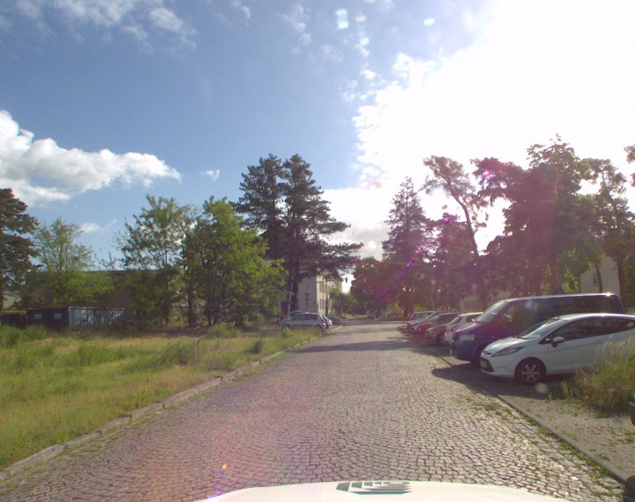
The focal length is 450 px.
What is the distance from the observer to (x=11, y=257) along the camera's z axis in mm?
60693

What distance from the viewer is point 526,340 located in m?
9.19

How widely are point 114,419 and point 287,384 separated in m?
3.65

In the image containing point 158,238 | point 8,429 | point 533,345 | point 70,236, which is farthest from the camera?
point 70,236

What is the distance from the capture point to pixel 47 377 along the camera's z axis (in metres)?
10.3

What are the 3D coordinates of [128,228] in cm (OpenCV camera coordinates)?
(-1417, -150, 3677)

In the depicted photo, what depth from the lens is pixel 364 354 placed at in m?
15.4

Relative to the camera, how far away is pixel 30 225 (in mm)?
70803

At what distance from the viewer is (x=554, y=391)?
7.88 meters

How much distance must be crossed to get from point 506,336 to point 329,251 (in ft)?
155

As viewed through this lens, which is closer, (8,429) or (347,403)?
(8,429)

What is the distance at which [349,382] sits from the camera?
30.9ft

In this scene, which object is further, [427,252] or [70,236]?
[427,252]

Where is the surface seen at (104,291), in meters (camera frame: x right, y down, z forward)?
(-29.30, 5.93, 66.54)

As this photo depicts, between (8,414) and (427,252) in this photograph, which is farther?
(427,252)

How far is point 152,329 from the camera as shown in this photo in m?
32.1

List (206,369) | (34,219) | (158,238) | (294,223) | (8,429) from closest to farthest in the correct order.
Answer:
(8,429)
(206,369)
(158,238)
(294,223)
(34,219)

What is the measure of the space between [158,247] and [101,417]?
28.4 metres

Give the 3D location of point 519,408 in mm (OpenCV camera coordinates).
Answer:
(3301, 2512, 6746)

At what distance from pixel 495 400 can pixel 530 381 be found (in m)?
2.09

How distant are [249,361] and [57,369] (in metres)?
4.91

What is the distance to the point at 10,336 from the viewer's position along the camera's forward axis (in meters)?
20.5

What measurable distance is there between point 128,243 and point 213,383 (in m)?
26.0
